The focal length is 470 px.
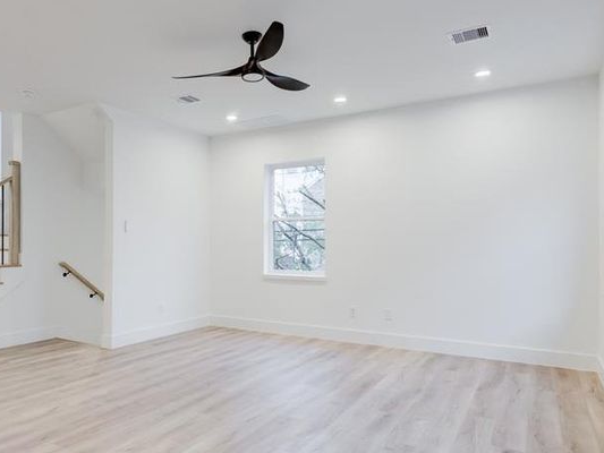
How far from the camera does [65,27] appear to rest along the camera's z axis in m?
3.20

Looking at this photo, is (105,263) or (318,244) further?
(318,244)

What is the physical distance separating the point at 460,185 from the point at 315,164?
70.2 inches

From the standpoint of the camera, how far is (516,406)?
3513mm

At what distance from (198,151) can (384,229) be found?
2797mm

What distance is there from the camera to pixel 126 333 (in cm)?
512

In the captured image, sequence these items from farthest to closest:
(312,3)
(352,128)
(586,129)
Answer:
1. (352,128)
2. (586,129)
3. (312,3)

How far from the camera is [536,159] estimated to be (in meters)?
4.86

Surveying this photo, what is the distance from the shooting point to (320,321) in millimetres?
5781

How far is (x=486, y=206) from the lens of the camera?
5.03 meters

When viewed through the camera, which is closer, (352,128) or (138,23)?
(138,23)

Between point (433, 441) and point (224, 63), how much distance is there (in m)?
3.25

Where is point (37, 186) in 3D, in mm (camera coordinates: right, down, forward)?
(-3253, -496, 5404)

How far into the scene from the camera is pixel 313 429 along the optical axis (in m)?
2.91

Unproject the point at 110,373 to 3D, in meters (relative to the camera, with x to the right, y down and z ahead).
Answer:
(-1.74, 1.33, 3.99)

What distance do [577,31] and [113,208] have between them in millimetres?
4439

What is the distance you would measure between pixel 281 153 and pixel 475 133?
7.52 feet

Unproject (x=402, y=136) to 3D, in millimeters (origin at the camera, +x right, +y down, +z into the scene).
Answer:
(1091, -997, 5463)

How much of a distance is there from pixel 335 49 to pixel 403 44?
514 mm

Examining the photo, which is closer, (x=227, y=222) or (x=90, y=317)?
(x=90, y=317)

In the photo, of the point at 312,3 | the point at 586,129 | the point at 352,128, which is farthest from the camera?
the point at 352,128

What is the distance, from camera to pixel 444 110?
208 inches

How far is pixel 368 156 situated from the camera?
5.63 meters
